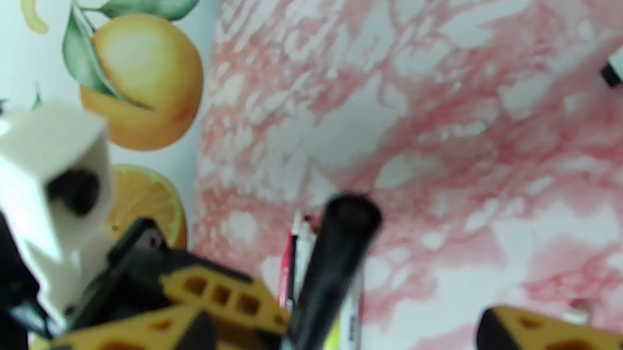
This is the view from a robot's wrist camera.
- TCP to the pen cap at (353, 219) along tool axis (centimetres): 2
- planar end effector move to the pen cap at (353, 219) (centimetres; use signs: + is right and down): 0, -2
